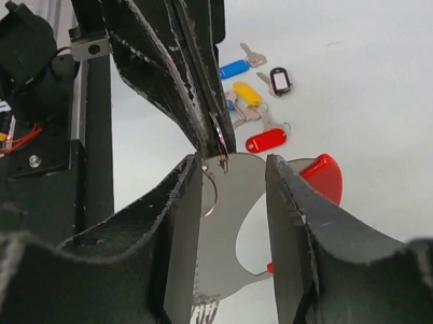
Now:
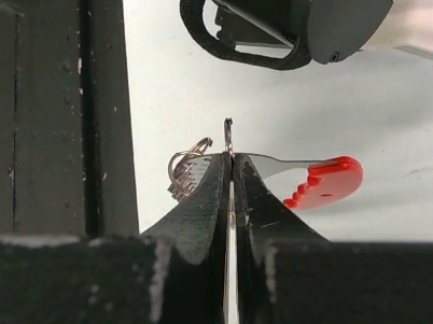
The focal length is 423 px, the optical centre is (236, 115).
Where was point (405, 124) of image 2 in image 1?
hidden
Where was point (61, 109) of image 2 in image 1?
hidden
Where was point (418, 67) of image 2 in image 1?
hidden
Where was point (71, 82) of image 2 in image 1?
hidden
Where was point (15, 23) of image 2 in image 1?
[18, 220]
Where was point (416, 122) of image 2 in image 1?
hidden
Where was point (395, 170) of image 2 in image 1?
out of view
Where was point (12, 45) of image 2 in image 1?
hidden
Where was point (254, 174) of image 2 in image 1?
on the gripper
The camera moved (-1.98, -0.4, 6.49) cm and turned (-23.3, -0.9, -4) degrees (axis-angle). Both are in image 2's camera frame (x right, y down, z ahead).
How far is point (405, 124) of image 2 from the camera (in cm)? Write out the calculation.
In image 1: hidden, so can't triangulate
Depth ≈ 34.0 cm
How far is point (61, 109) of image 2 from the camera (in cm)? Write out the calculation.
In image 1: hidden, so can't triangulate
Depth ≈ 36.7 cm
